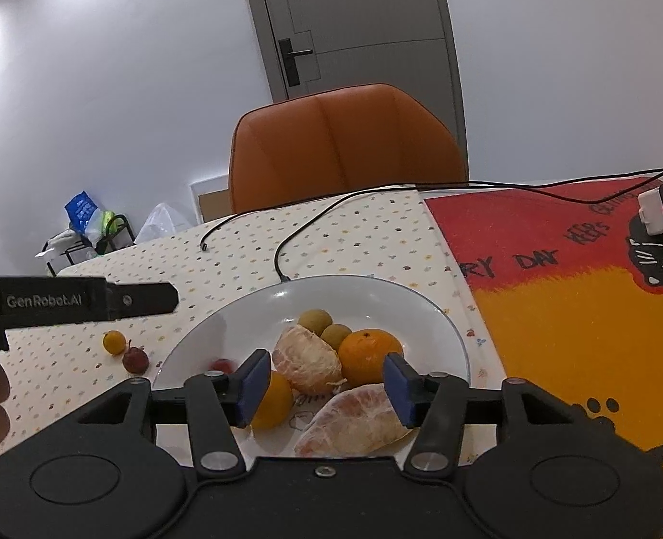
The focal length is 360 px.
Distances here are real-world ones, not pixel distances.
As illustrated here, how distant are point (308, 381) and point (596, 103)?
88.5 cm

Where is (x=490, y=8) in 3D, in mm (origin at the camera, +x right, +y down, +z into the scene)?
(568, -925, 927)

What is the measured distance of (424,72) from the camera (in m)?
1.458

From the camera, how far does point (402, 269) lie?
35.2 centimetres

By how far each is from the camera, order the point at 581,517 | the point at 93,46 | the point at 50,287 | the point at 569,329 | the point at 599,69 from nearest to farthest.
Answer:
the point at 581,517
the point at 50,287
the point at 569,329
the point at 599,69
the point at 93,46

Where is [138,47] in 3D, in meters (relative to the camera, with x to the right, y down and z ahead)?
(-0.960, -1.115, 1.347)

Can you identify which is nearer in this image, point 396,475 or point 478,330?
point 396,475

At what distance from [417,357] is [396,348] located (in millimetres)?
17

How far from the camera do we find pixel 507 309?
0.276 meters

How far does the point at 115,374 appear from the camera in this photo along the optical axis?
0.964ft

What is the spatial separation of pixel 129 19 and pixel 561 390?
6.798 ft

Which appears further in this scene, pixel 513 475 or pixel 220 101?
pixel 220 101

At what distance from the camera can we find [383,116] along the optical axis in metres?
0.687

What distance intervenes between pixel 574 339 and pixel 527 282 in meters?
0.080

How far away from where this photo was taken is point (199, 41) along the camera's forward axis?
4.495 feet

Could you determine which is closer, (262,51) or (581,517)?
(581,517)

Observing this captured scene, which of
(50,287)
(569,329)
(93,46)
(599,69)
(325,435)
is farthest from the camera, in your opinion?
(93,46)

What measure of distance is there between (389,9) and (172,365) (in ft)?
5.556

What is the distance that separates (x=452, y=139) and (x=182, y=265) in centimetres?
56.5

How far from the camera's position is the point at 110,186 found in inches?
67.63

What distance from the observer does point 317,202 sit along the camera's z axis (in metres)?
0.558

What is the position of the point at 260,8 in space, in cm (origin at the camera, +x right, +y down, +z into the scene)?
(-31.8, -119.7, 130.0)

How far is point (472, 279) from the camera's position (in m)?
0.323
